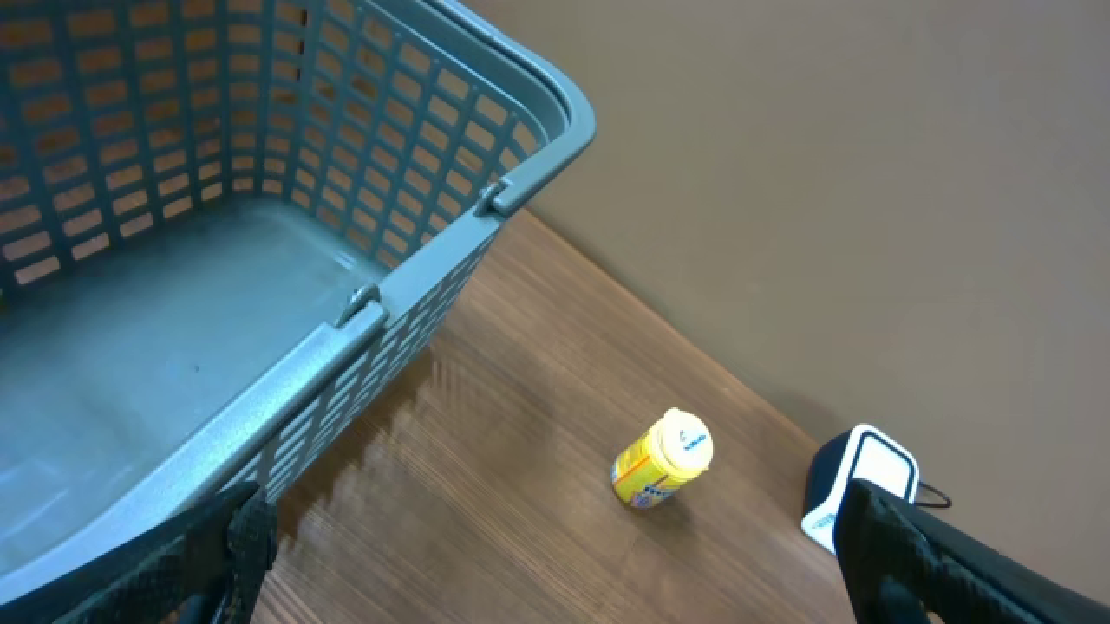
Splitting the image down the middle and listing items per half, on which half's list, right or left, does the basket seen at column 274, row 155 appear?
Left.
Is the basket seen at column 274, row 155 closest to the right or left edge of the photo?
Left.
